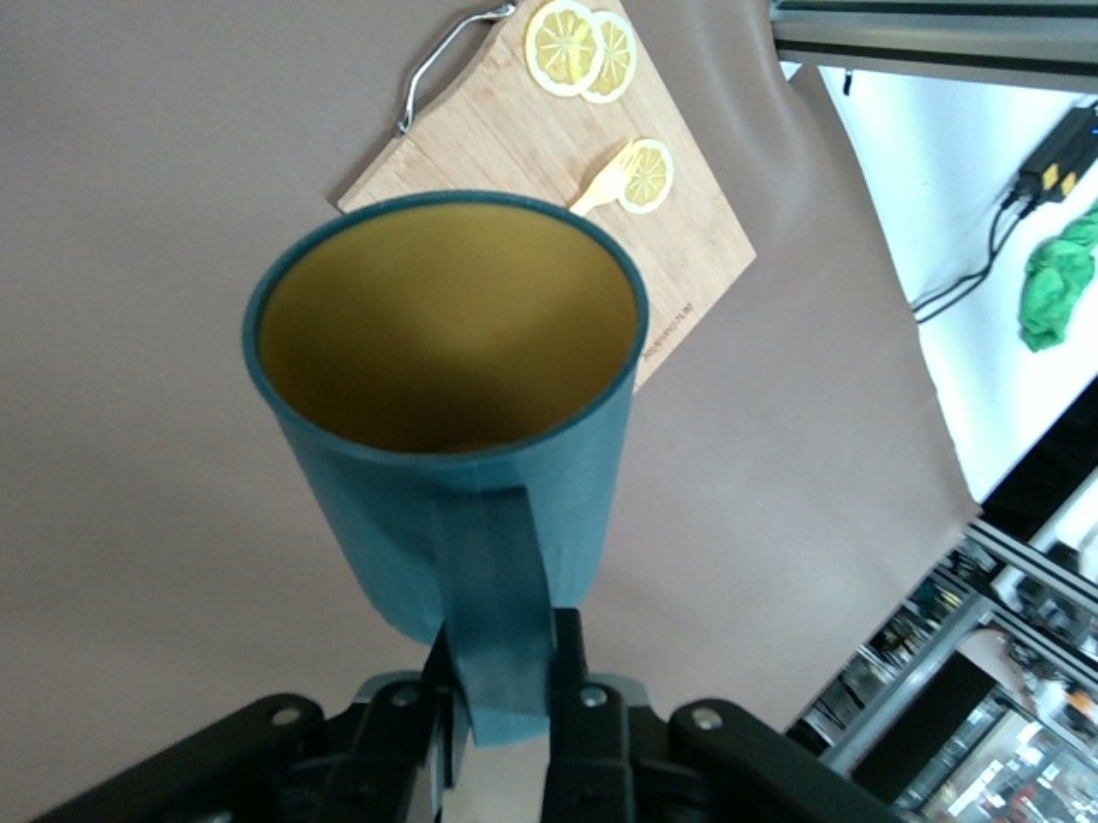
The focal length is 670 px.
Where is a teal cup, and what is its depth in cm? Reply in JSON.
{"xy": [443, 342], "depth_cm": 18.1}
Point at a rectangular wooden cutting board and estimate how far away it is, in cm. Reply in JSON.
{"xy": [498, 132], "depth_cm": 46.2}
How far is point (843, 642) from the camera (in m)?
1.337
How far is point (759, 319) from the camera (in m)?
0.727
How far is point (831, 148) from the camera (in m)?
0.653
